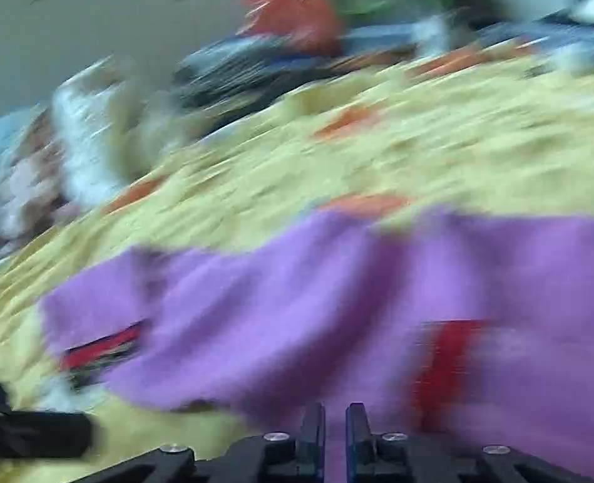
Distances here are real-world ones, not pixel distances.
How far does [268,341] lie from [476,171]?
0.217 meters

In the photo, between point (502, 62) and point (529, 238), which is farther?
point (502, 62)

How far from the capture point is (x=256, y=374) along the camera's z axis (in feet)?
0.666

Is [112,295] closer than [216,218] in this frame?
Yes

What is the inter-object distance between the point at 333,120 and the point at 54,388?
1.303 ft

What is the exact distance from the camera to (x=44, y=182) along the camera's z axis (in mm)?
721

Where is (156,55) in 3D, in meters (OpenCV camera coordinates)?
(-0.632, -0.844, 1.926)

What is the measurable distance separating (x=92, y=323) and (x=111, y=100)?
0.440m

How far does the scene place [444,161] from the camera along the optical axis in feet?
1.227

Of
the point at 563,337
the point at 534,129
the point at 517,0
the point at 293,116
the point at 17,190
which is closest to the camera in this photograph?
the point at 563,337

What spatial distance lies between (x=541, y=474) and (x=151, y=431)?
202mm

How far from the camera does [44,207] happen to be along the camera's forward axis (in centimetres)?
70.2

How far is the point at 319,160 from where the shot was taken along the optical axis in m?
0.439

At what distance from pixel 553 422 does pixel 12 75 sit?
213.0 centimetres

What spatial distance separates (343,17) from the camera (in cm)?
217.9

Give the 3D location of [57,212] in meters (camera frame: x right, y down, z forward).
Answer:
(-0.398, -0.058, 0.708)

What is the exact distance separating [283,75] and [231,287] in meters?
0.553

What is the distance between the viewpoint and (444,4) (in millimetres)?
2207

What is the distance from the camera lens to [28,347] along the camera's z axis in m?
0.330

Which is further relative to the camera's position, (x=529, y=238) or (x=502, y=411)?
(x=529, y=238)

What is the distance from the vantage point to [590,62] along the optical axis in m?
0.511

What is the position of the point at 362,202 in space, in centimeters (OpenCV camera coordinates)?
(4.9, -2.9, 34.9)

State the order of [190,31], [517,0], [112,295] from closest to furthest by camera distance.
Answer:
1. [112,295]
2. [190,31]
3. [517,0]
